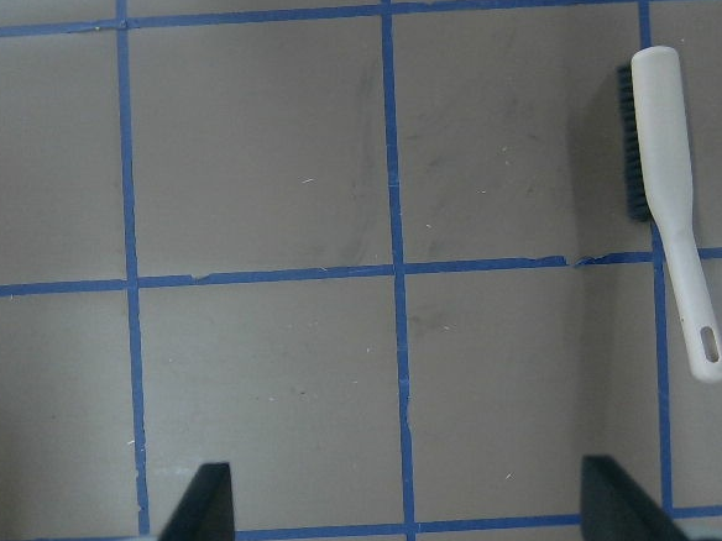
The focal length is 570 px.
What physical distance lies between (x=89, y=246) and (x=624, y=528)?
20.11 inches

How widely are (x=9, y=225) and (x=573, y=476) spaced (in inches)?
22.28

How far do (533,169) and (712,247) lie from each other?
179 millimetres

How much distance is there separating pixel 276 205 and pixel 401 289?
13.7 cm

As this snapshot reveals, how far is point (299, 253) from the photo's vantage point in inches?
20.66

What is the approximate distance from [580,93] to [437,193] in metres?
0.159

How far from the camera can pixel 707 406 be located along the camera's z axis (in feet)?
1.728

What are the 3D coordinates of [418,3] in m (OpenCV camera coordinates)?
(0.052, -0.243, 0.520)

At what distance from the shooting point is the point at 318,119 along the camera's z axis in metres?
0.522

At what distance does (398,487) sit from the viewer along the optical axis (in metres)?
0.529

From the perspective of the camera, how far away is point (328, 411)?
0.527 meters

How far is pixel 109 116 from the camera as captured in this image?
52.2 cm

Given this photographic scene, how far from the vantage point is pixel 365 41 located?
521 mm

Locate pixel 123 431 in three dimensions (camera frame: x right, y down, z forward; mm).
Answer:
(-219, 148, 528)

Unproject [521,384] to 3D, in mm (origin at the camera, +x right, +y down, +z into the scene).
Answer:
(146, 105, 527)

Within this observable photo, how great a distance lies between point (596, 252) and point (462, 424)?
199 mm

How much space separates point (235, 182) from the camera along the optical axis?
52.3cm

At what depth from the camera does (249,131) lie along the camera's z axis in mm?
523
